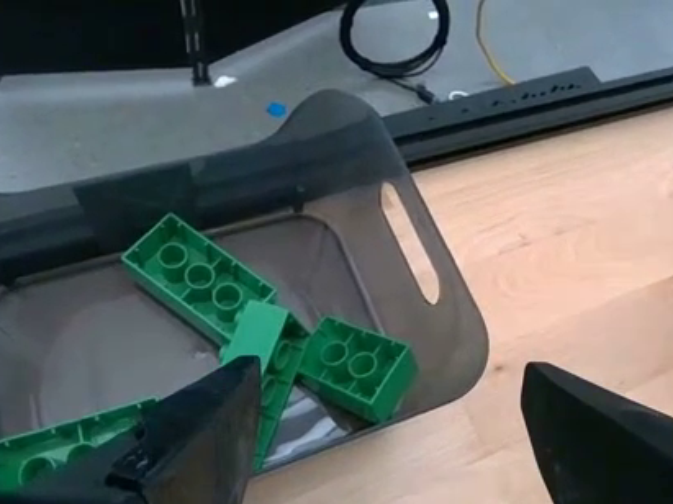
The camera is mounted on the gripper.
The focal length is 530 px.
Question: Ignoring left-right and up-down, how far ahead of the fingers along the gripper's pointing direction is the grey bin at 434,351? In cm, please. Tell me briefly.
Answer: Roughly 11.0 centimetres.

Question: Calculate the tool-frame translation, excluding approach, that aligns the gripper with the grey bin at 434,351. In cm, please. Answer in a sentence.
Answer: The gripper should go 2.6 centimetres to the right and 4.3 centimetres down.

